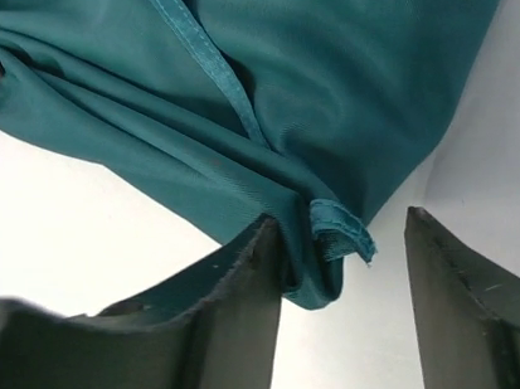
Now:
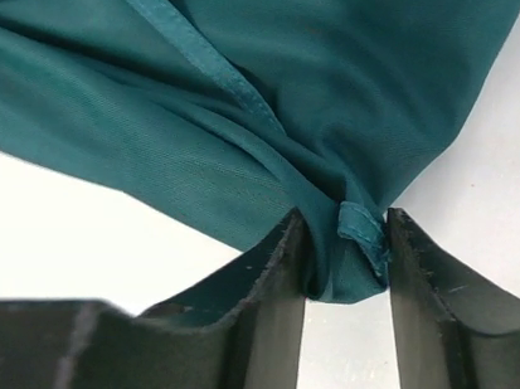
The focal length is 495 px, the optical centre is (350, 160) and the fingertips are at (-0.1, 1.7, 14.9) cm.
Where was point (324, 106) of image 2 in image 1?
[308, 106]
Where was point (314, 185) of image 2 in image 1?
[288, 187]
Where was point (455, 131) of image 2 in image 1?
[439, 134]
